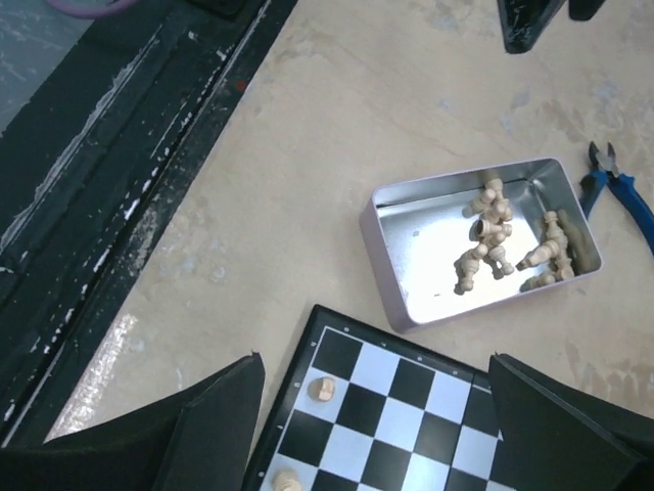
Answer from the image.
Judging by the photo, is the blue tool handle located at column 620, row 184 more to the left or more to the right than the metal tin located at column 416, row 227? Right
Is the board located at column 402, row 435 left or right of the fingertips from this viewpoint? Right
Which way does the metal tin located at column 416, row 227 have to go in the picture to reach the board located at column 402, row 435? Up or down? Down
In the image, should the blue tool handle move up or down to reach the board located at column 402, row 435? Down
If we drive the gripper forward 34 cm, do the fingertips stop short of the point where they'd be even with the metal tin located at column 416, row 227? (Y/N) N
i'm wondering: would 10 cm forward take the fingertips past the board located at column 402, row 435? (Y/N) Y
